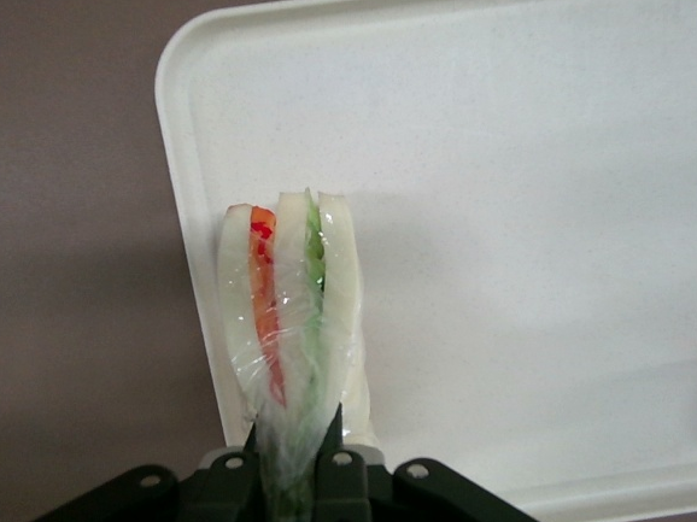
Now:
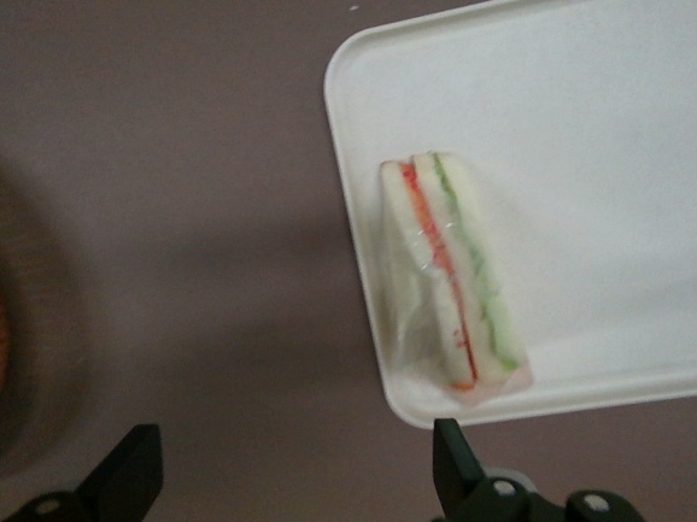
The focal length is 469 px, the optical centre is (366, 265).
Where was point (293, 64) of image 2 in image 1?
[114, 52]
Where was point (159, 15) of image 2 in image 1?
out of view
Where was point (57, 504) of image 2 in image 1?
on the gripper
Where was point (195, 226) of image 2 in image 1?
out of view
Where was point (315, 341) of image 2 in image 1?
[145, 446]
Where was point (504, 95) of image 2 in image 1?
[410, 118]
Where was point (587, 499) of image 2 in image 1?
on the gripper
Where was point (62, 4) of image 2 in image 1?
out of view
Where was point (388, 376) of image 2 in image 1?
hidden
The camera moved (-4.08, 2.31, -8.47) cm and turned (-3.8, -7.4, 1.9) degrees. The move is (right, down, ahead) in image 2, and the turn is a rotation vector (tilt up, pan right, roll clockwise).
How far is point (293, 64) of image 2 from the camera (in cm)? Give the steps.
Match in image 1: (114, 52)
Lens distortion: small
Without the rotation = (114, 52) rotated by (3.8, 7.4, -1.9) degrees = (174, 35)
Shift in x = 174 - 293 = -119 px
Pixels from centre = 174 - 366 = -192 px
Depth = (focal length * move right - pixels from centre * move ahead) / shift = (469 * (-4.08) - (-192) * (-8.47)) / (-119) = (-1913.52 - 1626.24) / (-119) = -3539.76 / (-119) = 29.7 cm
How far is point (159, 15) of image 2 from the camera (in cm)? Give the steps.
Match in image 1: out of view, so can't triangulate
Depth ≈ 29.4 cm
